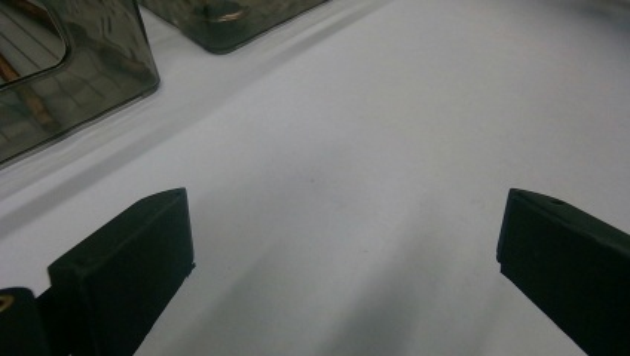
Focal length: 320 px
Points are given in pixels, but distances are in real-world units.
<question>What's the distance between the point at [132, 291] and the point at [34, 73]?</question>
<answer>The point at [34, 73] lies at a distance from the point at [132, 291] of about 11.2 cm.</answer>
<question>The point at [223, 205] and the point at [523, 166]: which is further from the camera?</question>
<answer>Of the point at [223, 205] and the point at [523, 166], the more remote from the camera is the point at [523, 166].</answer>
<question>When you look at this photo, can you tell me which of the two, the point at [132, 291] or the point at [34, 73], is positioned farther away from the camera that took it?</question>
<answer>Between the point at [132, 291] and the point at [34, 73], the object deeper in the scene is the point at [34, 73].</answer>
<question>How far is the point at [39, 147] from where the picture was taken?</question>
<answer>The distance from the camera to the point at [39, 147] is 14.0 cm.</answer>
